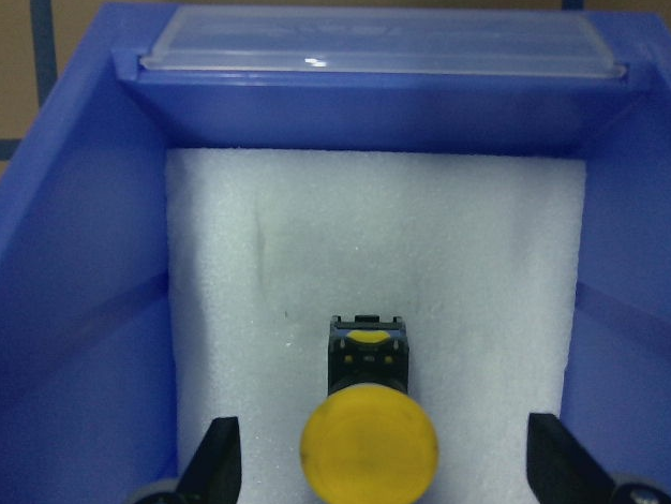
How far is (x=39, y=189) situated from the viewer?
0.129 m

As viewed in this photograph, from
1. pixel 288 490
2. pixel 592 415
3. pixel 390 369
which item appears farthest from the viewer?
pixel 288 490

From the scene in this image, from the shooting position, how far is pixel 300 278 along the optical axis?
20.6cm

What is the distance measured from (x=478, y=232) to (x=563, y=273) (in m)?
0.039

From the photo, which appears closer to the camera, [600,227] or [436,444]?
[436,444]

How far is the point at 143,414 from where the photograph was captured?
190 mm

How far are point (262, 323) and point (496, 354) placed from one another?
0.327 feet

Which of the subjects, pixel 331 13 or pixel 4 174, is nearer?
pixel 4 174

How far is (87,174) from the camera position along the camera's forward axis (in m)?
0.150

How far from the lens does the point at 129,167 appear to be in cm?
17.5

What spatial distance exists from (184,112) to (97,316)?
78 millimetres

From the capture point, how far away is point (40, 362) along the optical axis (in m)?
0.130

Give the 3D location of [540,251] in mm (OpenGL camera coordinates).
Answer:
(84, 0, -202)

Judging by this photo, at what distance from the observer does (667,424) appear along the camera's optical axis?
0.150 metres

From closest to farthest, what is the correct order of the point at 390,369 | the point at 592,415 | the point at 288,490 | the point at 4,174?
the point at 4,174
the point at 390,369
the point at 592,415
the point at 288,490

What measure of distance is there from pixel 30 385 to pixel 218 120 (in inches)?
4.24

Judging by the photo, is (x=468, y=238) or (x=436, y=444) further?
(x=468, y=238)

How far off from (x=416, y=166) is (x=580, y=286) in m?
0.083

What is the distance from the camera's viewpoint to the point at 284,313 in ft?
0.682

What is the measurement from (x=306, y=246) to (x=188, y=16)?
9.5cm

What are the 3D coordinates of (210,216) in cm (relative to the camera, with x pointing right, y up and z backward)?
(-5.1, 1.5, -20.4)

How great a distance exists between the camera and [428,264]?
20.4cm

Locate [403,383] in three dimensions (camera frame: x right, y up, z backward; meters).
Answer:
(0.023, -0.045, -0.171)
